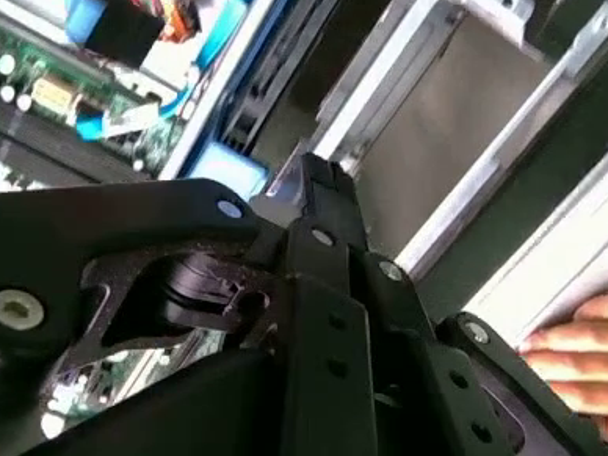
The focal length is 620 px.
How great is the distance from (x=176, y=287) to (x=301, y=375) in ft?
0.13

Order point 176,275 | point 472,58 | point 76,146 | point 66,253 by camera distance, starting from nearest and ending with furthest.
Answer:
point 66,253 → point 176,275 → point 472,58 → point 76,146

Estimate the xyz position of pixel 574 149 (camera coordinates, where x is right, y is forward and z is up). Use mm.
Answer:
(76, 177, 22)

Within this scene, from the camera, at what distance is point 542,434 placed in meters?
0.11

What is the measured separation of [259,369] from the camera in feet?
0.29

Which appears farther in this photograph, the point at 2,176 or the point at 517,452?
the point at 2,176

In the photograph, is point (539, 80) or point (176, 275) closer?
point (176, 275)

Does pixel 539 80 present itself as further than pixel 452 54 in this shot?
No

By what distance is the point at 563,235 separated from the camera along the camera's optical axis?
0.40m

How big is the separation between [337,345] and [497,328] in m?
0.37

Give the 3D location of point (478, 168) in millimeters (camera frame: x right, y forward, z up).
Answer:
(52, 186, 18)

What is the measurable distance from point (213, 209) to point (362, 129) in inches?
9.87

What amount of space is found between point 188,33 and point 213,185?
197 millimetres

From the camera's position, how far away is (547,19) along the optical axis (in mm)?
165

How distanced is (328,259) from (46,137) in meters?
0.26

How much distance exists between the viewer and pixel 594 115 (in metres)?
0.17

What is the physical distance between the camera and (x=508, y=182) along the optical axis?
0.18 metres

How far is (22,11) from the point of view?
0.31 meters

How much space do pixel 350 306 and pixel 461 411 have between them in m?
0.02

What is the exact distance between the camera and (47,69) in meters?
0.32

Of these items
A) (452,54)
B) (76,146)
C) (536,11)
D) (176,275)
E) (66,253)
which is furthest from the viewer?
(76,146)

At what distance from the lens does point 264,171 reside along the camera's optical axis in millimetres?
195

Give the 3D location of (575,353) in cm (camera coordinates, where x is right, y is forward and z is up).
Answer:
(17.8, 41.1, -8.2)
